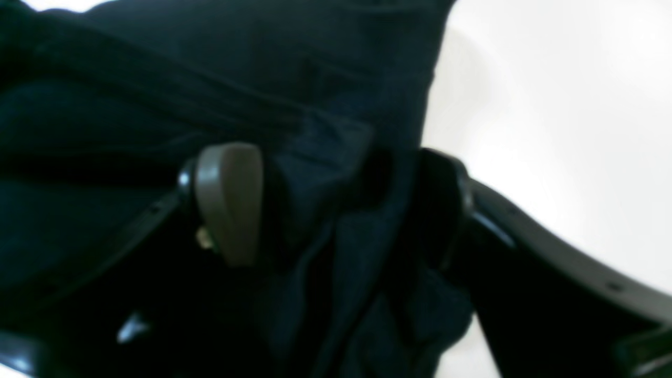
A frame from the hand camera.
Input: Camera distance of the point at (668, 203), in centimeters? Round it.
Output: 12 cm.
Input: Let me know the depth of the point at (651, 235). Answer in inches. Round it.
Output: 5 in.
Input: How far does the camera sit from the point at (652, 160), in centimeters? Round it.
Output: 12 cm.
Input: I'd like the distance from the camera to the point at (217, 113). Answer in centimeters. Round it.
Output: 12 cm.
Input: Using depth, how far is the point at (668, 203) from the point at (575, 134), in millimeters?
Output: 46 mm.
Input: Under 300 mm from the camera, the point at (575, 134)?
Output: Yes.
